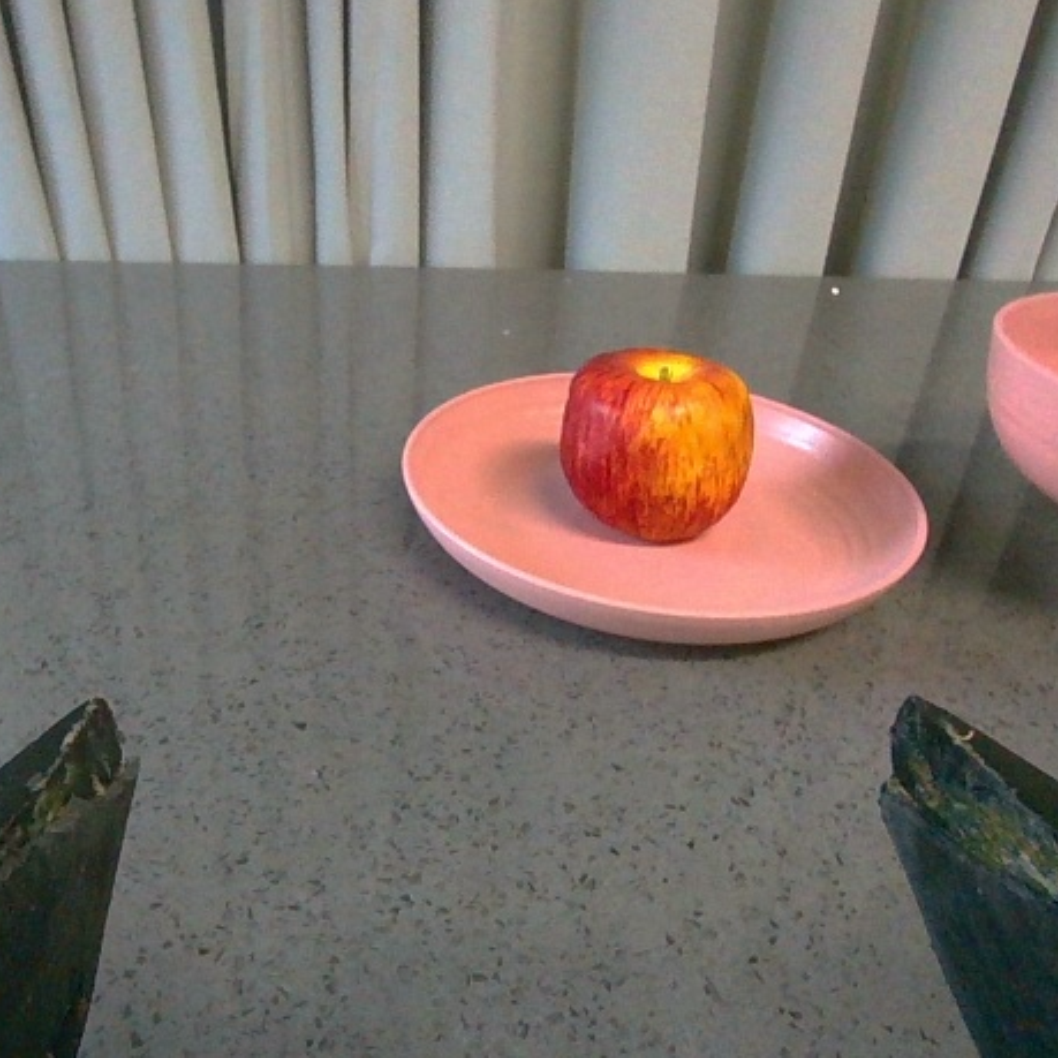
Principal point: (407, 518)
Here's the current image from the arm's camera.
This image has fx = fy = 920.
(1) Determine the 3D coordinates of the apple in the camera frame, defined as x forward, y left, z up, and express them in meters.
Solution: (0.316, -0.085, 0.033)
